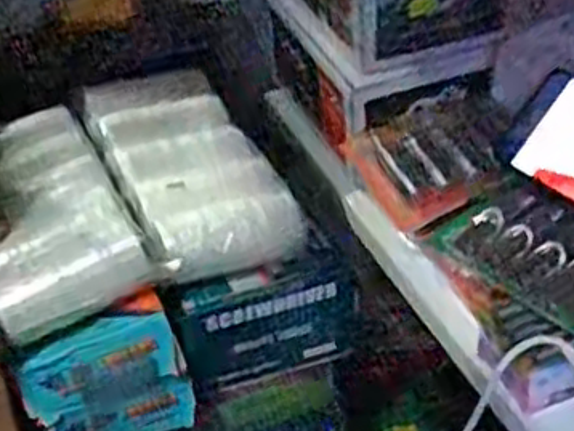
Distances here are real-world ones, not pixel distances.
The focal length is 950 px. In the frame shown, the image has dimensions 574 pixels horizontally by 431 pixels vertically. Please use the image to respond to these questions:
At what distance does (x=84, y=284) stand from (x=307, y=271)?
13.9cm

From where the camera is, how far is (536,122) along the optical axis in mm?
630

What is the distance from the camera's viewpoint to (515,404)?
0.542 meters

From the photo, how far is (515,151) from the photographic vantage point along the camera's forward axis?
0.631 metres

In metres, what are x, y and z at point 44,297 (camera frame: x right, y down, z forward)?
(-0.140, 0.048, 0.559)

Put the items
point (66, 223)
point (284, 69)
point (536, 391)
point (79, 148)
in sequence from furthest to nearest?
point (284, 69) → point (79, 148) → point (66, 223) → point (536, 391)

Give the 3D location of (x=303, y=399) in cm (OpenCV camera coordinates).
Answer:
(1.2, 13.1, 66.8)

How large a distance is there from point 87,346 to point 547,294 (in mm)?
273

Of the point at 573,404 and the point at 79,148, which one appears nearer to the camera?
the point at 573,404

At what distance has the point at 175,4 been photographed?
82.7 centimetres

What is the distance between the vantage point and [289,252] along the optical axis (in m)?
0.604

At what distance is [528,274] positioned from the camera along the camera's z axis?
567mm

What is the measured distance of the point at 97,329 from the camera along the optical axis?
22.27 inches

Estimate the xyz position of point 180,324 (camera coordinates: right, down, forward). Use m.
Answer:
(-0.065, 0.067, 0.588)

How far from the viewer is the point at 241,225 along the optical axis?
592 mm

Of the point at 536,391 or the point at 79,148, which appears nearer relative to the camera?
the point at 536,391

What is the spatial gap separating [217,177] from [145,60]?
258 mm

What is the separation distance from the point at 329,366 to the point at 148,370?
145 millimetres

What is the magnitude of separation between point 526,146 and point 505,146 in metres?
0.017

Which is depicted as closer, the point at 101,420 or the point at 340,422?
the point at 101,420

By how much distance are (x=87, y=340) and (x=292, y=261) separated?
0.443ft

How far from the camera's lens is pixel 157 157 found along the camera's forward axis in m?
0.648

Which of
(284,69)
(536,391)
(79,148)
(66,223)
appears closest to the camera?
(536,391)
